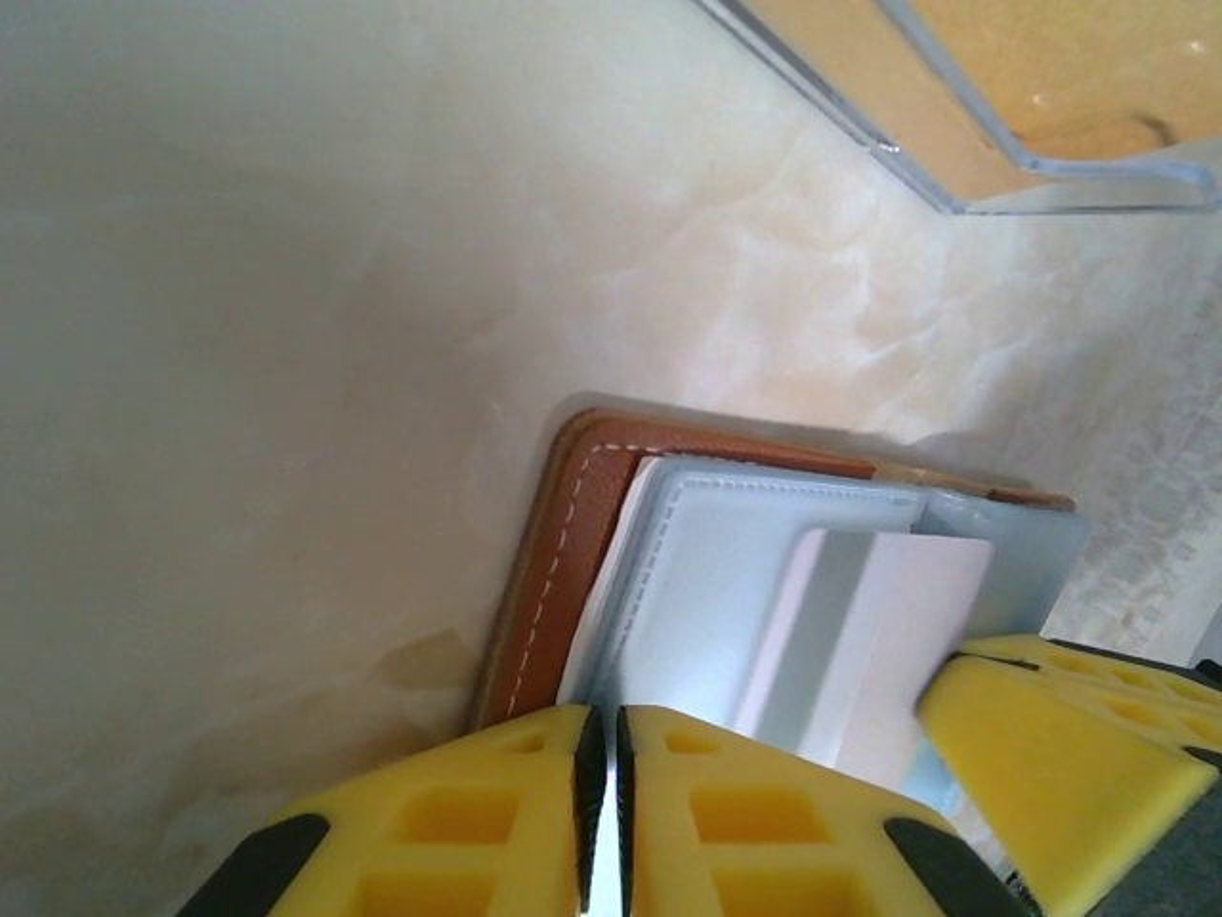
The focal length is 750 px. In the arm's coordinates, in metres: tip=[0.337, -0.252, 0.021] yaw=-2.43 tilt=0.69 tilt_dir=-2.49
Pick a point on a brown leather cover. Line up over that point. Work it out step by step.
Brown leather cover: at (596, 453)
Going straight down, the gripper lands at: (604, 739)
Error right in the picture ≈ 0.001 m
Error up in the picture ≈ 0.038 m
Picture right, in the arm's axes = (cos(yaw), sin(yaw)) = (cos(-2.43), sin(-2.43)) = (-0.757, -0.653)
Picture up, in the arm's axes = (-sin(yaw), cos(yaw)) = (0.653, -0.757)
Move = error right × picture right + error up × picture up = 0.001 × (-0.757, -0.653) + 0.038 × (0.653, -0.757) = (0.024, -0.029) m
Goal = tip + move = (0.337, -0.252) + (0.024, -0.029) = (0.361, -0.281) m
Distance to move = √(0.024² + (-0.029)²) = 0.038 m
Already lined up (within 0.02 m)? 0.038 ≥ 0.02, so no
